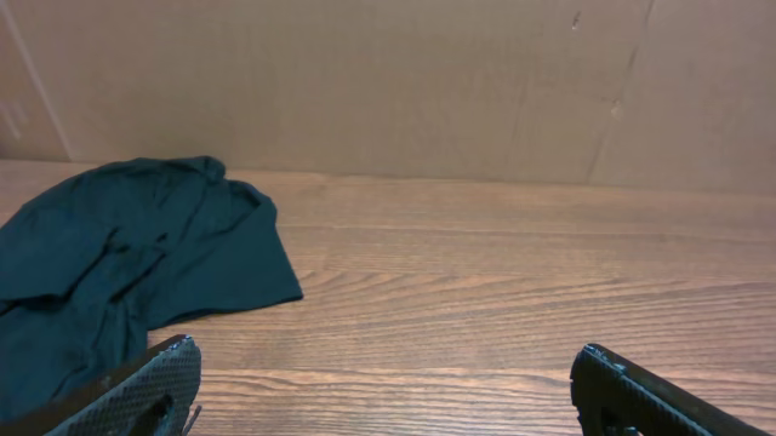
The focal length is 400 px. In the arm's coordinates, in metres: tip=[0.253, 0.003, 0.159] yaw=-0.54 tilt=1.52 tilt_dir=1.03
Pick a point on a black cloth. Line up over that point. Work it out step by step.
Black cloth: pixel (141, 248)
Where the gripper would land: below the image
Offset right in the image ≈ -0.228 m
Offset up in the image ≈ 0.249 m
Image right, in the arm's axes = (cos(yaw), sin(yaw)) = (cos(-0.54), sin(-0.54)) = (0.858, -0.514)
Image up, in the arm's axes = (-sin(yaw), cos(yaw)) = (0.514, 0.858)
Move = offset right * image right + offset up * image up = -0.228 * (0.858, -0.514) + 0.249 * (0.514, 0.858) = (-0.068, 0.331) m
Target = tip + move = (0.253, 0.003) + (-0.068, 0.331) = (0.185, 0.334) m
Distance to move = sqrt((-0.068)^2 + 0.331^2) = 0.338 m
Lined up to begin with (within 0.02 m)? 0.338 >= 0.02, so no
